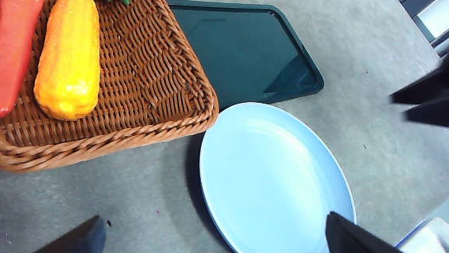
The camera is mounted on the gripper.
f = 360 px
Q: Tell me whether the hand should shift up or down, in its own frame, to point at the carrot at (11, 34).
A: up
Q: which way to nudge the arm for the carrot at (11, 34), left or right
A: left
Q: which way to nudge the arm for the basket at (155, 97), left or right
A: left
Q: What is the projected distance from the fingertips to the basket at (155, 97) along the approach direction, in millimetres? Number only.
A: 241
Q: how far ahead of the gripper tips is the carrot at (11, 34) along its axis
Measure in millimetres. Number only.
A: 186
